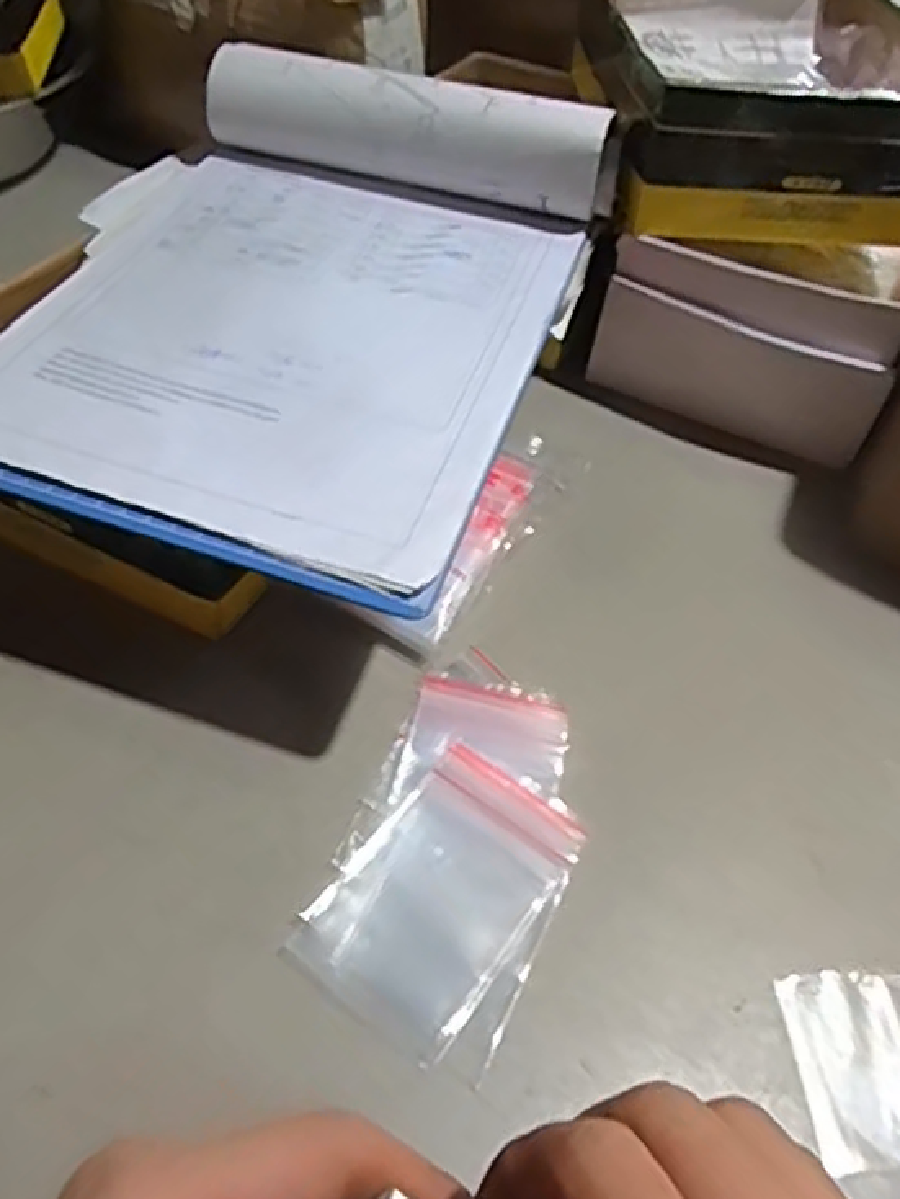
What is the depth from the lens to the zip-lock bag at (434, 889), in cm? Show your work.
Edges: (556, 798), (381, 1031)
True size across the line of sight: about 10.2 cm
Apparent size = sqrt((556 - 381)^2 + (1031 - 798)^2) = 291 px
Focal length: about 970 px
Depth = focal length * true size / apparent size = 970 * 10.2 / 291 = 34.0 cm
